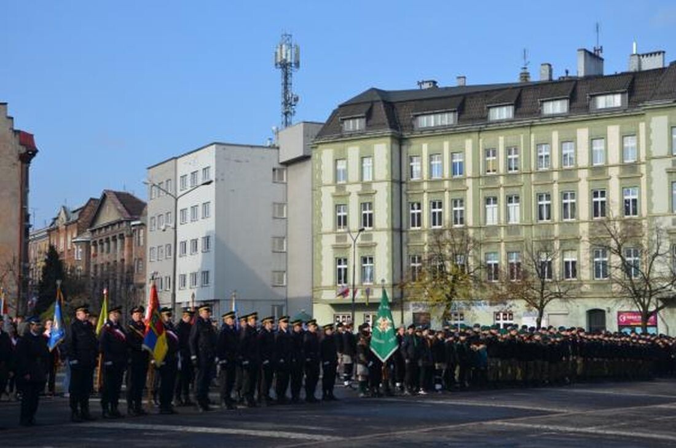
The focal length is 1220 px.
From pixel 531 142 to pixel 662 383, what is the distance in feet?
94.0

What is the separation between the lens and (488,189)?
67812 mm

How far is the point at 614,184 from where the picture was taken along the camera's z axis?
63750 mm

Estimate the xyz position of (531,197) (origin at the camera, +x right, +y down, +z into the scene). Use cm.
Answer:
(1053, -142, 6650)

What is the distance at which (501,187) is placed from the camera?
6738 centimetres

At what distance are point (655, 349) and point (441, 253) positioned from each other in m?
21.4

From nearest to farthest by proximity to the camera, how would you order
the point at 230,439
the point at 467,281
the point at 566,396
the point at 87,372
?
the point at 230,439
the point at 87,372
the point at 566,396
the point at 467,281

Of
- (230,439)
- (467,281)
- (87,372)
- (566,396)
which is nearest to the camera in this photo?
(230,439)

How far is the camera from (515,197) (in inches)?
2643

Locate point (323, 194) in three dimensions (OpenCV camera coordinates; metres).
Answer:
(-0.86, -1.78, 73.06)

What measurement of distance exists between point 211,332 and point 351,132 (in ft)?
164

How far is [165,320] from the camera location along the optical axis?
2253cm

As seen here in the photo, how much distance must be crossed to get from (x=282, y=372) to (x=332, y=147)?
157 feet

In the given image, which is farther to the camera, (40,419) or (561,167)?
(561,167)

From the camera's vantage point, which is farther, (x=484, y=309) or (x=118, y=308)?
(x=484, y=309)

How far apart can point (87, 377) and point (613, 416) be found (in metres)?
9.24

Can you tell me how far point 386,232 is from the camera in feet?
230

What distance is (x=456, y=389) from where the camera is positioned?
32.3 m

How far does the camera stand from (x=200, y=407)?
23.0m

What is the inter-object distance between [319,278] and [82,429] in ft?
179

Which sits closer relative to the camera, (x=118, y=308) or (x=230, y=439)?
(x=230, y=439)

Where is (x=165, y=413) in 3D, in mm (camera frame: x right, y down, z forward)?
(-3118, 3406, 22078)

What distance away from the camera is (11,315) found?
244 ft
